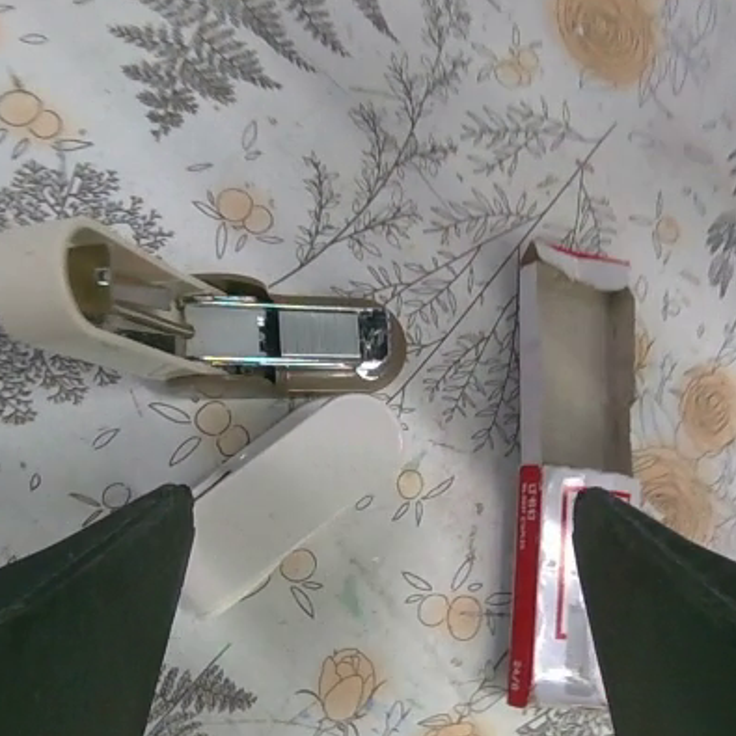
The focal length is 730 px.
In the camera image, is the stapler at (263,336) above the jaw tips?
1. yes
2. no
1

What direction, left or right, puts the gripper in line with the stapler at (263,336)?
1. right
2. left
2

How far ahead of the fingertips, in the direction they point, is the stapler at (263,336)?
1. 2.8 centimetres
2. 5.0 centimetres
2

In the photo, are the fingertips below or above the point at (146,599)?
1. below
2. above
2

